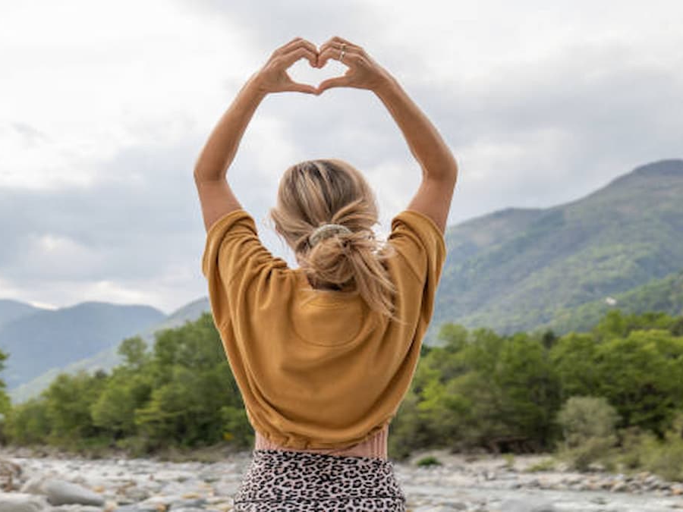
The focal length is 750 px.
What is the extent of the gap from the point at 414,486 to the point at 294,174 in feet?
71.1

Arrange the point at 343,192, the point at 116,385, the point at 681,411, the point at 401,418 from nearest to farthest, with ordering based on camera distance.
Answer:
the point at 343,192 → the point at 681,411 → the point at 401,418 → the point at 116,385

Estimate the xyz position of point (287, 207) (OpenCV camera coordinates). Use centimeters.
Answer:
(-15, -13, 205)

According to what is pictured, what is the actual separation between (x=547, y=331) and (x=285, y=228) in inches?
1690

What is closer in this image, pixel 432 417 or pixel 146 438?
pixel 432 417

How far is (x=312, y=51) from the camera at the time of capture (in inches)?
88.4

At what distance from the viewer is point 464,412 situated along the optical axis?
35.2 meters

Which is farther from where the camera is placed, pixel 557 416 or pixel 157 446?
pixel 157 446

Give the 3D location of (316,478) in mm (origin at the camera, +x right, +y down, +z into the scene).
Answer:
(-68, 590, 1984)

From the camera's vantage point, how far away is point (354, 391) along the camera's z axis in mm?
1948

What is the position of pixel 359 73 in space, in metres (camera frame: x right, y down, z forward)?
(0.05, -0.54, 2.23)

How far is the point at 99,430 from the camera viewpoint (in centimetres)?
5051

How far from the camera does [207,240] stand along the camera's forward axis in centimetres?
215

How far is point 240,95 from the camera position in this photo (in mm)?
2247

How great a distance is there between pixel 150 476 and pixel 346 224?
2296 centimetres

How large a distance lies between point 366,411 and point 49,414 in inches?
2161

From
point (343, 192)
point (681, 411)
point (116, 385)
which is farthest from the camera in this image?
point (116, 385)

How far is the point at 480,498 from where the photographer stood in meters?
18.0

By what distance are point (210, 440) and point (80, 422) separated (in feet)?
44.9

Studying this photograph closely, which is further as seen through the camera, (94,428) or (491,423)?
(94,428)

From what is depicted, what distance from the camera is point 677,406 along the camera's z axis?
32.3 m

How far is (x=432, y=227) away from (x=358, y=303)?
1.10 feet

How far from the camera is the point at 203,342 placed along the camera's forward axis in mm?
44271
